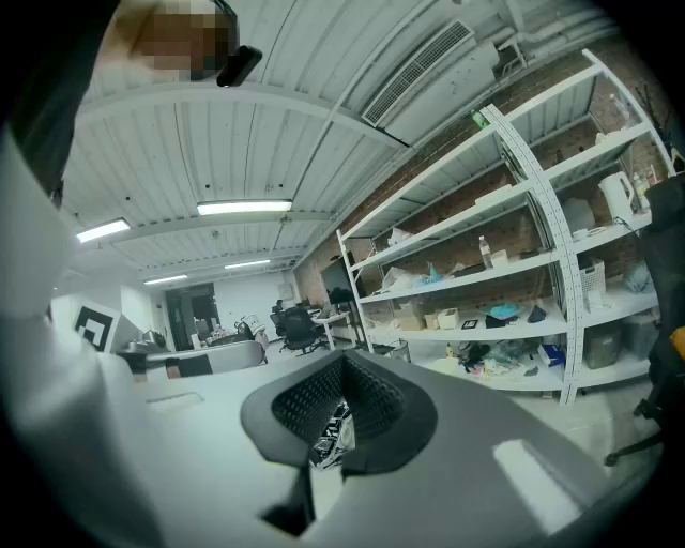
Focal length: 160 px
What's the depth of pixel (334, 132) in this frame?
57.4 in from the camera.

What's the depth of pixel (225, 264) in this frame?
143.3 in from the camera.

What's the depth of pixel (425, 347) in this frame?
67.9 in from the camera.

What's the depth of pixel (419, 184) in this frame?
46.2 in from the camera.

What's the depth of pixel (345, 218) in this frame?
114.9 in from the camera.

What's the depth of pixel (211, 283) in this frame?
183.0 in from the camera.

